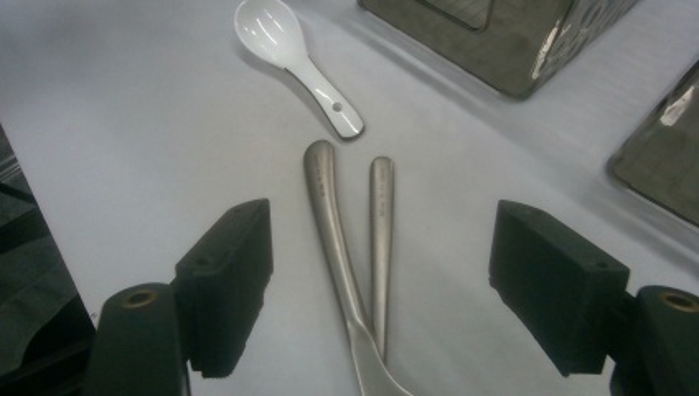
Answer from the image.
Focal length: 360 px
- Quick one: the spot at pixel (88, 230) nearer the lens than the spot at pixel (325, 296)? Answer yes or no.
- no
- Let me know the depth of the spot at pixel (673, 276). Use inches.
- The depth is 6.2 inches.
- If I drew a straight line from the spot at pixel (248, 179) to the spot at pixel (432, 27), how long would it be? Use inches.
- About 5.8 inches.
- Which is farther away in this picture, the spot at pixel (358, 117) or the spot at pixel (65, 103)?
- The spot at pixel (65, 103) is further.
